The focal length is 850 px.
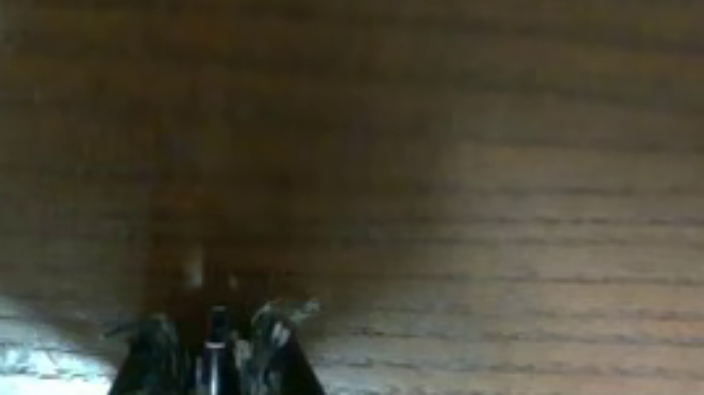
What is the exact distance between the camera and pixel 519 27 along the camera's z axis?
0.091 metres

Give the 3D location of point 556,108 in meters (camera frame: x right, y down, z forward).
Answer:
(0.021, -0.010, 0.096)

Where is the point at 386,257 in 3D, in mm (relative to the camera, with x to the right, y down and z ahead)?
(3, 7, 99)

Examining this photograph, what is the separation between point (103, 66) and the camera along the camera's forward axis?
8.4cm

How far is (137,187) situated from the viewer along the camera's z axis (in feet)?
0.296

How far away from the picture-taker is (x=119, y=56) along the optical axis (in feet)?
0.276

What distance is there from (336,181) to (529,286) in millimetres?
26

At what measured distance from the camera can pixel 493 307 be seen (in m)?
0.104

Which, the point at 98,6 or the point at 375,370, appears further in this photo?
the point at 375,370

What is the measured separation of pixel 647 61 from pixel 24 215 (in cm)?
6.9

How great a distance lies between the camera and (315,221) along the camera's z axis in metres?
0.096

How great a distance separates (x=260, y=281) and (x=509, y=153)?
3.1 cm

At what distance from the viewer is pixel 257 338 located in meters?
0.095

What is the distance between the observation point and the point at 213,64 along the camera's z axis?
8.6 cm

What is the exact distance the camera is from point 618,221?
4.04 inches

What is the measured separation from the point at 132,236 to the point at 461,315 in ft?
0.128

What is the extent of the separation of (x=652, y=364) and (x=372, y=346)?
34mm

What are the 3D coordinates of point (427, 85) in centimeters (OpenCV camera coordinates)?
(0.8, -1.2, 9.2)

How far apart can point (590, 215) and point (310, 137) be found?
33 mm
